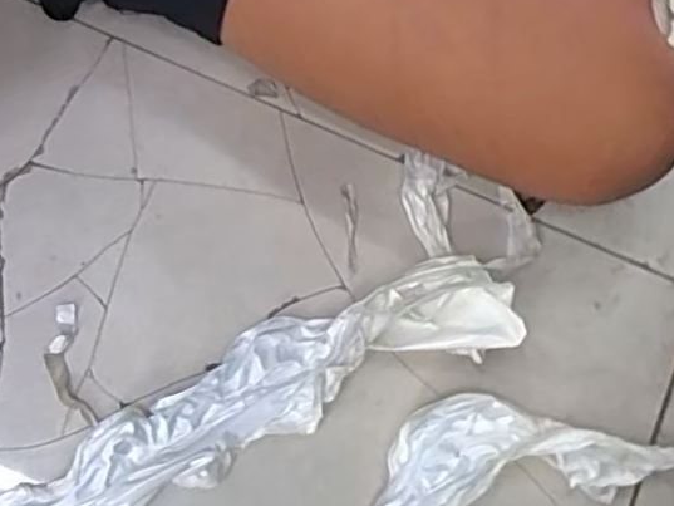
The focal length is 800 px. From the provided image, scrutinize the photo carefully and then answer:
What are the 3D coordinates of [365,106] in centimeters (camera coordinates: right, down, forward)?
(1.6, -9.2, 51.1)

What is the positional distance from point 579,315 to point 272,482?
0.244 m

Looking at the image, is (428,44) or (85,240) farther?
(85,240)

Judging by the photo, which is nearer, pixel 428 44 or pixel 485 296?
pixel 428 44

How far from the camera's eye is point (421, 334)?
56.1cm

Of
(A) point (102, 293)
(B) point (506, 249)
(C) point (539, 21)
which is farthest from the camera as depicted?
(B) point (506, 249)

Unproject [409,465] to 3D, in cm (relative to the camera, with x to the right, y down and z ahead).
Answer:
(4.4, 13.6, 53.3)

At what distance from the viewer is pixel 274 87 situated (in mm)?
590

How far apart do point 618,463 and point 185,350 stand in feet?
0.949

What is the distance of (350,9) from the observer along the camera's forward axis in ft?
1.527

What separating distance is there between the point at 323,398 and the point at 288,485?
7.0cm

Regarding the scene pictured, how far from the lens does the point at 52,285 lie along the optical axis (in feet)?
1.751

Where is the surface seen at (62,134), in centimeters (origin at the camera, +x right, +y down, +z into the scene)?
(-20.0, -8.6, 55.8)

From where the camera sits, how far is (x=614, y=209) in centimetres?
62.6

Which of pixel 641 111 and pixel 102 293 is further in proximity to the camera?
pixel 102 293

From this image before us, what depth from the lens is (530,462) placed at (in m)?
0.572

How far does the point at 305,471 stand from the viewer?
54.6 centimetres

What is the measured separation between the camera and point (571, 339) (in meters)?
0.595

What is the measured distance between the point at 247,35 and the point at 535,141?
0.607 feet

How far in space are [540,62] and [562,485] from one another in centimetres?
28.5

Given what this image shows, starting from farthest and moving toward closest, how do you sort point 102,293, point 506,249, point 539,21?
point 506,249 > point 102,293 > point 539,21

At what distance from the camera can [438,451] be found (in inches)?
20.98

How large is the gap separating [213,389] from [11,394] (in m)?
0.140
